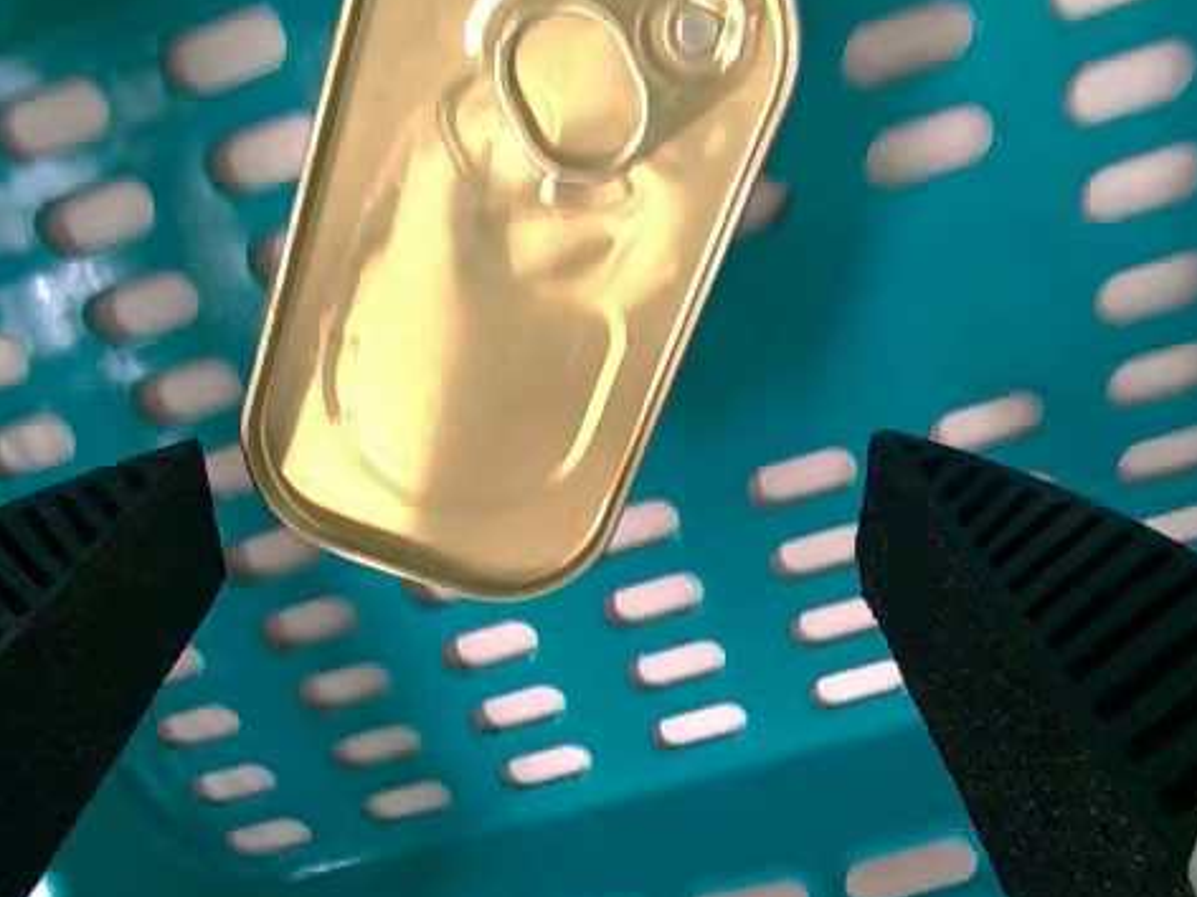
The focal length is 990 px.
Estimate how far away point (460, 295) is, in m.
0.14
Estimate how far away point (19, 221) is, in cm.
18.2
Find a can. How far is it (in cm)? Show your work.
Pixel: (561, 72)
Edges: (311, 154), (708, 286)
Apparent size = √((708 − 311)² + (286 − 154)²) = 418 px
True size ≈ 5.6 cm
Distance from the camera = focal length × true size / apparent size = 990 × 5.6 / 418 = 13.3 cm
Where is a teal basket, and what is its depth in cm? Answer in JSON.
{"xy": [1079, 224], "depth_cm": 17.8}
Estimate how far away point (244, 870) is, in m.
0.24
